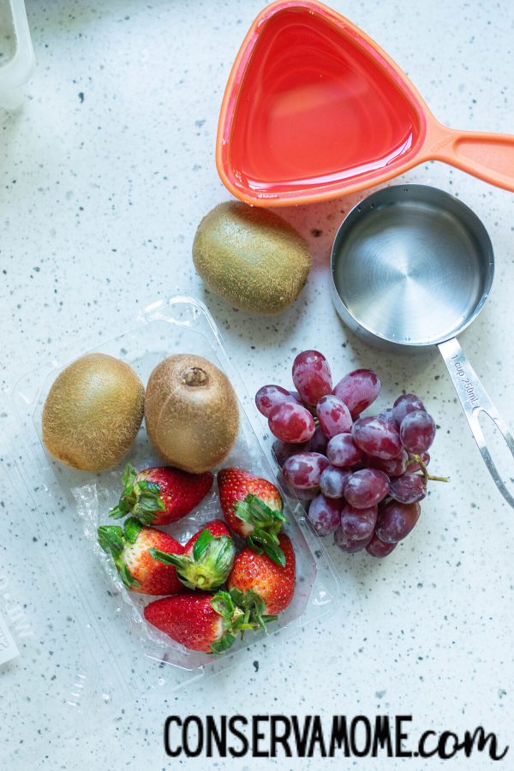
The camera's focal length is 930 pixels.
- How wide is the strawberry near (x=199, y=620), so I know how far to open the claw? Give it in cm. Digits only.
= 3.1
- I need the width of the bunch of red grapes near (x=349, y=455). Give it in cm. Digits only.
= 11.1
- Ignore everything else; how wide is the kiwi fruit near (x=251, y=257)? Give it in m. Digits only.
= 0.056
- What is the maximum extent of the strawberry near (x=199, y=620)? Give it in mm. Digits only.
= 59
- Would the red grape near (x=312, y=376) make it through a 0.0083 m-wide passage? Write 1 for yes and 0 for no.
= 0
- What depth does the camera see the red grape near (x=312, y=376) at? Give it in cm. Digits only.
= 51.0
